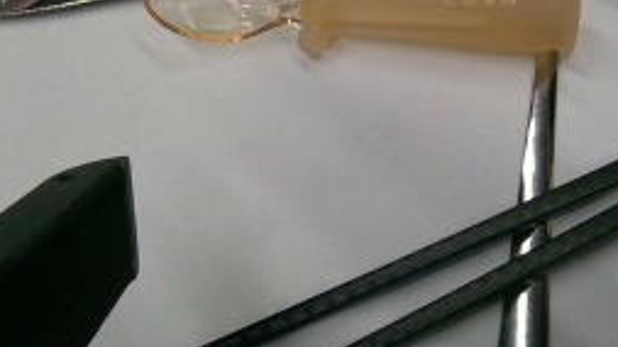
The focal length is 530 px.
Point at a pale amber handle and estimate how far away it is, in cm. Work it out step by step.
Pixel: (487, 20)
Opposite edges: (301, 14), (577, 14)
Apparent size = 577 - 301 = 276 px
Physical size ≈ 7.8 cm
Depth = focal length · physical size / apparent size = 530 · 7.8 / 276 = 15.0 cm
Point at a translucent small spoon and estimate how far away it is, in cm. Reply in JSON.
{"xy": [206, 1], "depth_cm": 17.9}
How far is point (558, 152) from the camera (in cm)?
13.7
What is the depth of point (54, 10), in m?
0.188
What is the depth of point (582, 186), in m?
0.128
